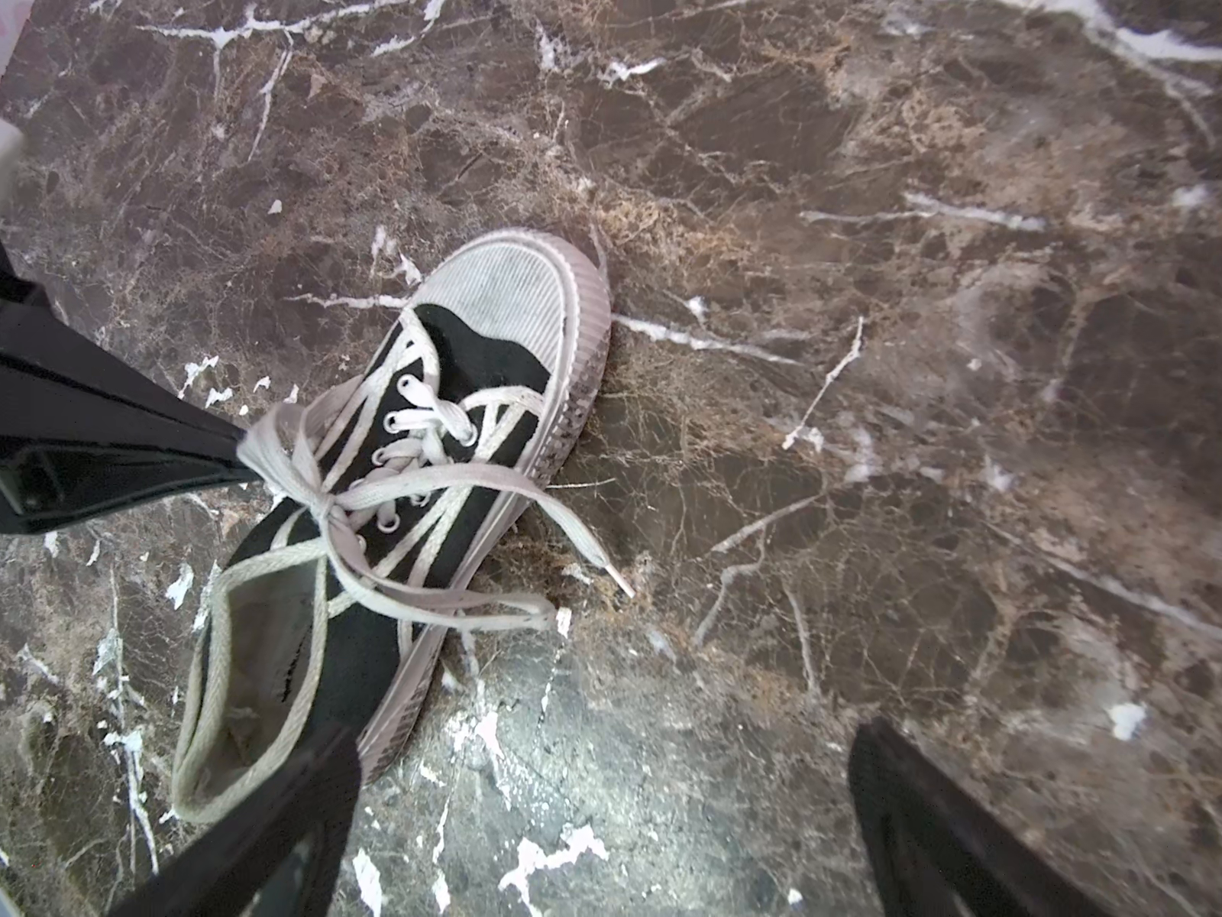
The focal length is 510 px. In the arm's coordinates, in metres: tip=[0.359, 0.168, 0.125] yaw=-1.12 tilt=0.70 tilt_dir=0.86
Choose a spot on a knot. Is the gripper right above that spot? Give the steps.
Knot: pixel (324, 501)
Going straight down, the gripper lands at: (690, 646)
Offset right in the picture ~ -0.119 m
Offset up in the picture ~ 0.052 m
Picture right, in the arm's axes = (cos(yaw), sin(yaw)) = (cos(-1.12), sin(-1.12)) = (0.436, -0.900)
Picture up, in the arm's axes = (-sin(yaw), cos(yaw)) = (0.900, 0.436)
Move = offset right * picture right + offset up * picture up = -0.119 * (0.436, -0.900) + 0.052 * (0.900, 0.436) = (-0.005, 0.130) m
New position = tip + move = (0.359, 0.168) + (-0.005, 0.130) = (0.354, 0.298) m
Distance to move = sqrt((-0.005)**2 + 0.130**2) = 0.130 m
Lined up (within 0.02 m)? 0.130 >= 0.02, so no
